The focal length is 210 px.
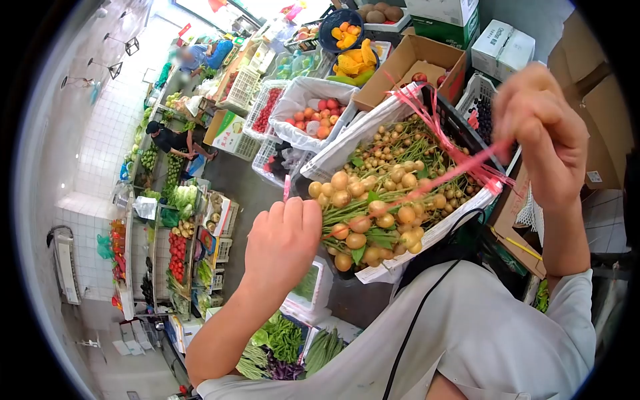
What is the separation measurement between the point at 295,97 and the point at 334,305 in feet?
5.24

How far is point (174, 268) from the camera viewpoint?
2173 mm

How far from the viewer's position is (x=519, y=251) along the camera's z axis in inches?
20.83

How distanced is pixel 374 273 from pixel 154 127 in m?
3.18

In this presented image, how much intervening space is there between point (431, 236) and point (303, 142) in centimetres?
74.4

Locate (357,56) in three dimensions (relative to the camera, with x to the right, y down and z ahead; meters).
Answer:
(0.183, -0.873, 1.002)

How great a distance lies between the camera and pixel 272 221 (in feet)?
0.75

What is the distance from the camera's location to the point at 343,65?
103.9 cm

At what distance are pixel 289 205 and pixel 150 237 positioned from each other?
2780 millimetres

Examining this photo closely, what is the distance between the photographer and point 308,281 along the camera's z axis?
161.5 centimetres

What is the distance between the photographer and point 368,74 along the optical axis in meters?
1.05

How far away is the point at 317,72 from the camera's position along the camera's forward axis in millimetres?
1211

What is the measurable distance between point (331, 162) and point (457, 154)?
1.141 ft

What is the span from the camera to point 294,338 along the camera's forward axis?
119.3 cm

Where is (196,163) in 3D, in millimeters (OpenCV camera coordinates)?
(-2508, -733, 3316)

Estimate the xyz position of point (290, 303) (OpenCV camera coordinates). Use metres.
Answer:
(-0.312, 0.878, 1.581)

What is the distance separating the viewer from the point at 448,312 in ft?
0.79
